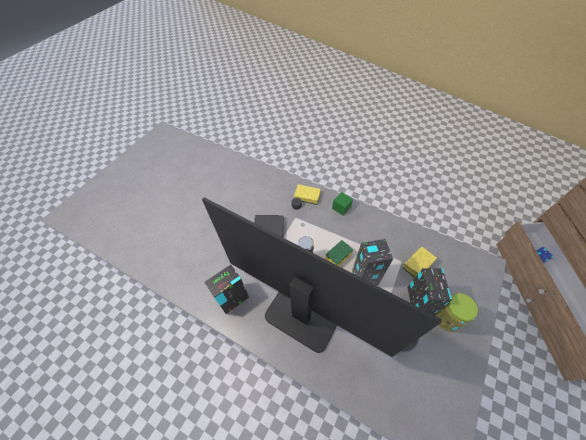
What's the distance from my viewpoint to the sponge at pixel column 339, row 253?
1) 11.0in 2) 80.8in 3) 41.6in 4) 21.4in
3) 41.6in
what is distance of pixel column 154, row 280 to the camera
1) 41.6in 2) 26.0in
1) 41.6in
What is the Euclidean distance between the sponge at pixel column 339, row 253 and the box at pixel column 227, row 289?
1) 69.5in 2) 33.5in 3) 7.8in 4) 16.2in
4) 16.2in
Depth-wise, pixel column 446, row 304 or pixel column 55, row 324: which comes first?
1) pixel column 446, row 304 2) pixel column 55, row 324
1) pixel column 446, row 304
